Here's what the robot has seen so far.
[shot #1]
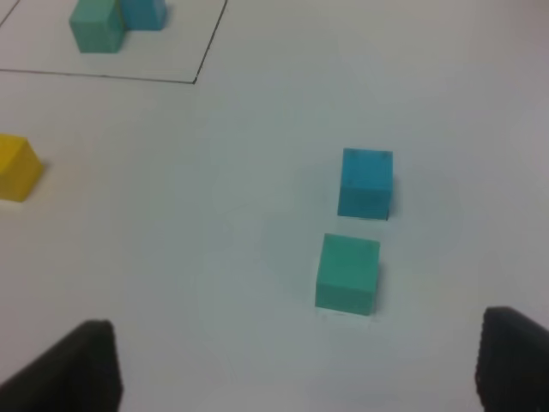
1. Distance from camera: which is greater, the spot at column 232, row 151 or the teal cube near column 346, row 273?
The spot at column 232, row 151.
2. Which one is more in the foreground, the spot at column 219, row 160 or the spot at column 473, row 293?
The spot at column 473, row 293.
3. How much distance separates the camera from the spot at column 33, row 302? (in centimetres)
39.0 cm.
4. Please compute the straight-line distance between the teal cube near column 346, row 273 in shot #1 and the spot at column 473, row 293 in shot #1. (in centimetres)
10.4 cm.
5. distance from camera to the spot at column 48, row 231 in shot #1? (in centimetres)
43.0 cm.
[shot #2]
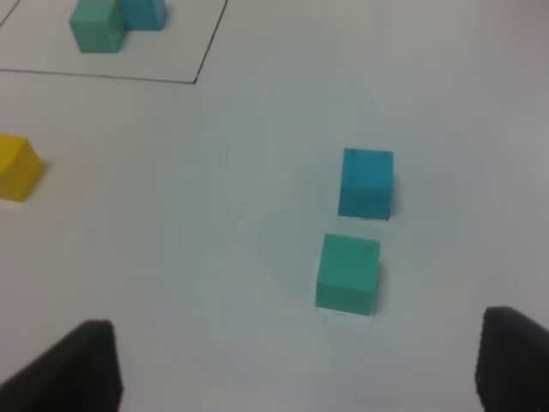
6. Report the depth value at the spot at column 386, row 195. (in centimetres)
40.5 cm.
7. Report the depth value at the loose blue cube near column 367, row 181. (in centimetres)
40.5 cm.
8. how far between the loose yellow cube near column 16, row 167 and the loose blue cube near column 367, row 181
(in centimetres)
28.8 cm.
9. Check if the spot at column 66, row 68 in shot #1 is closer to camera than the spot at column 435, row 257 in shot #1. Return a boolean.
False
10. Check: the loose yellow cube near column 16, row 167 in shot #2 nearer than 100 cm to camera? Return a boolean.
True
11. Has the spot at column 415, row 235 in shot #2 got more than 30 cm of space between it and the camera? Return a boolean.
True
